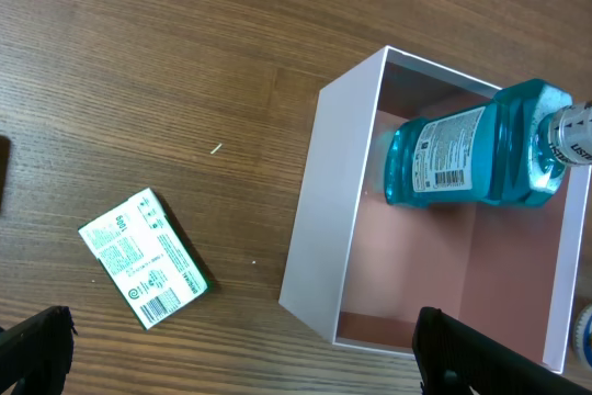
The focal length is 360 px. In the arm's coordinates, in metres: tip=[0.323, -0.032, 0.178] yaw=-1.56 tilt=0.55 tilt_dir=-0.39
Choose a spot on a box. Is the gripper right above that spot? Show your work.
Box: pixel (146, 260)
Going straight down, the gripper lands at: (189, 254)
Gap right in the image ≈ -0.030 m
Gap up in the image ≈ -0.004 m
Image right, in the arm's axes = (cos(yaw), sin(yaw)) = (cos(-1.56), sin(-1.56)) = (0.011, -1.000)
Image up, in the arm's axes = (-sin(yaw), cos(yaw)) = (1.000, 0.011)
Move = gap right × image right + gap up × image up = -0.030 × (0.011, -1.000) + (-0.004) × (1.000, 0.011) = (-0.004, 0.030) m
Goal = tip + move = (0.323, -0.032) + (-0.004, 0.030) = (0.319, -0.002) m
Distance to move = √((-0.004)² + 0.030²) = 0.030 m
Lined up (within 0.02 m)? 0.030 ≥ 0.02, so no
